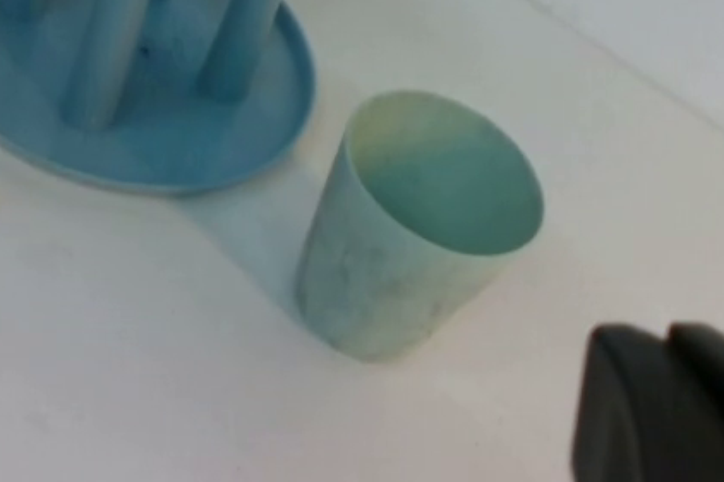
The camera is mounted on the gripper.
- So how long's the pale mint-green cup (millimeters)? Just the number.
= 104
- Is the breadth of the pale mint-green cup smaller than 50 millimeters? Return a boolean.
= False
